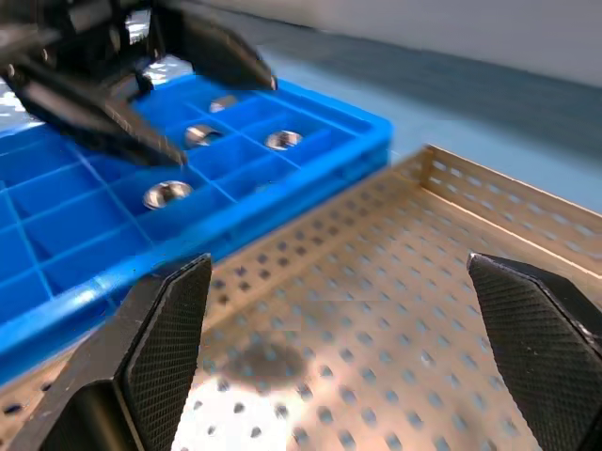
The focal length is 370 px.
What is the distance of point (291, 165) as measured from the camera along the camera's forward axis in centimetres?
28.2

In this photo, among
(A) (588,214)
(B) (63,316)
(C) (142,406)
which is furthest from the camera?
(A) (588,214)

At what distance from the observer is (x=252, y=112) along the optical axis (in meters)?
0.369

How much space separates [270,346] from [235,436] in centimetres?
4.8

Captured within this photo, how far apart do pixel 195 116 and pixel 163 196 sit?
13.8 centimetres

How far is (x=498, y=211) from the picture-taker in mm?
265

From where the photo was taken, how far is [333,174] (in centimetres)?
24.8

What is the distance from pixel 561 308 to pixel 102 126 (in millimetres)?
138

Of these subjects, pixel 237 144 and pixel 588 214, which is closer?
pixel 588 214

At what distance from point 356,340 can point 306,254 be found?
0.066 meters

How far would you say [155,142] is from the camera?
122 millimetres

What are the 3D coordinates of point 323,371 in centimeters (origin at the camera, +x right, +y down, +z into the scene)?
(1.4, 7.6, 18.9)

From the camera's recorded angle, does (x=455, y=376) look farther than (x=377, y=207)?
No

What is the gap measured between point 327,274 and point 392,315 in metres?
0.048

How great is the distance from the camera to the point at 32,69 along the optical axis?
13.0cm

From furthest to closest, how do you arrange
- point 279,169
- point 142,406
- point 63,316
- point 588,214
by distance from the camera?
point 279,169, point 588,214, point 63,316, point 142,406

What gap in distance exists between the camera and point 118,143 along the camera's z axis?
12.8cm

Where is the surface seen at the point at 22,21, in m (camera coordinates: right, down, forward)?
(-0.098, -0.073, 0.133)

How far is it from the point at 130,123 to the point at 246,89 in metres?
0.064

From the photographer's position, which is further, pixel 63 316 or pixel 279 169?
pixel 279 169

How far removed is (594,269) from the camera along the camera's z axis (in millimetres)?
224

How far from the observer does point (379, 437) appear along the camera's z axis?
0.165 metres

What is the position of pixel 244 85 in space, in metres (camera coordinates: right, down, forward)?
(-0.023, -0.064, 0.169)
